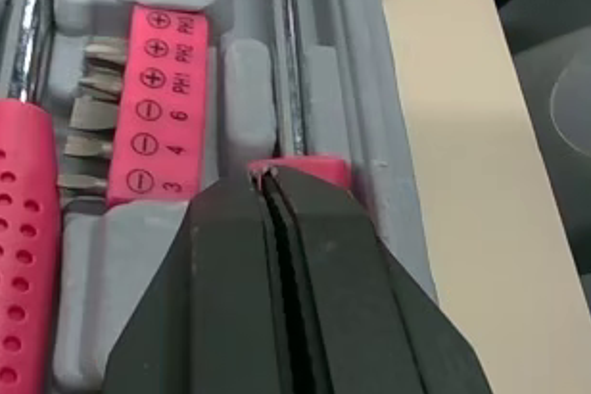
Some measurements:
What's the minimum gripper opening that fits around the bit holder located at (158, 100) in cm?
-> 1.5 cm
